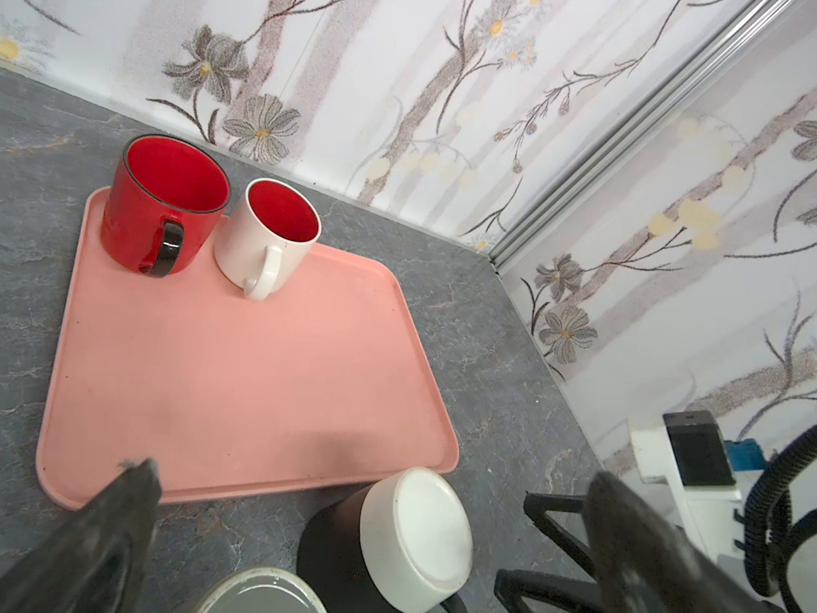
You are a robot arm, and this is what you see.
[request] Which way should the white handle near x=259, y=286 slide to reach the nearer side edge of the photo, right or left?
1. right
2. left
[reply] 2. left
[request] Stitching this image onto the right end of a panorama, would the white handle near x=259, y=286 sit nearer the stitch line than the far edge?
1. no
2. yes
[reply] 2. yes
